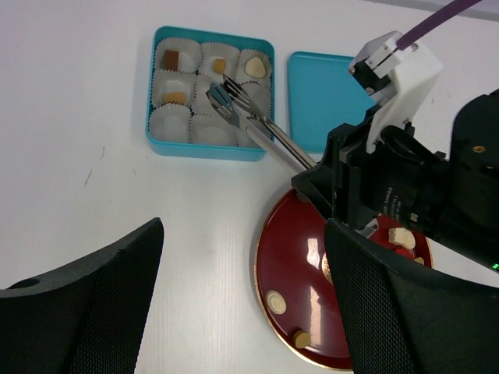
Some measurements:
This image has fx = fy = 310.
- depth from camera for the red plate at 290,260
Roughly is fine.
- 48 centimeters
- Could you work out how far sideways the hand has to go to line up with the red plate at 290,260? Roughly is fine.
- right 7 centimeters
- Approach-axis distance from fingertips to the teal box at 165,148, please. Roughly is fine.
- 24 centimeters
- State the lateral offset of the teal box at 165,148 with respect to the gripper tips. Roughly is fine.
- left 12 centimeters
